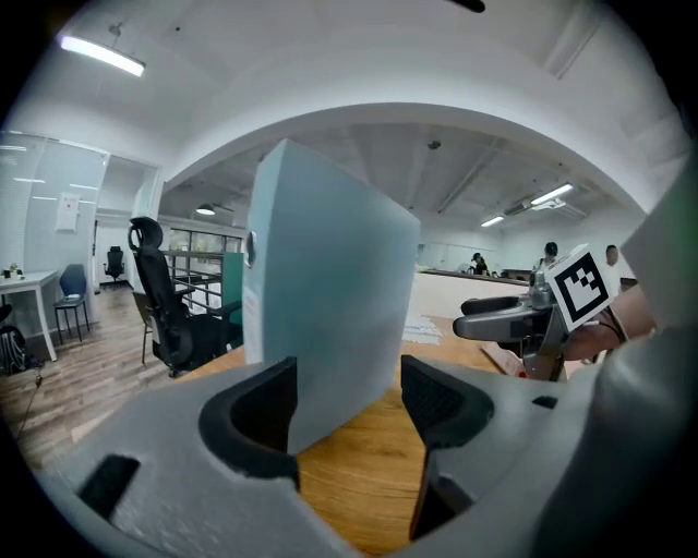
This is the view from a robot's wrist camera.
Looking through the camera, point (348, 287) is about 0.155 m away.
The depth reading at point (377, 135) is 2.539 m.
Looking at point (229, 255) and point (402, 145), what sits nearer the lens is point (229, 255).
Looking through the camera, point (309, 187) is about 0.111 m away.
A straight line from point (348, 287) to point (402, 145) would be 3.843 m long.
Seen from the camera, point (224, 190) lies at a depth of 4.152 m.
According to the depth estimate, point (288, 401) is 0.072 m from the camera.
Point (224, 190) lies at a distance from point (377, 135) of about 4.834 m.
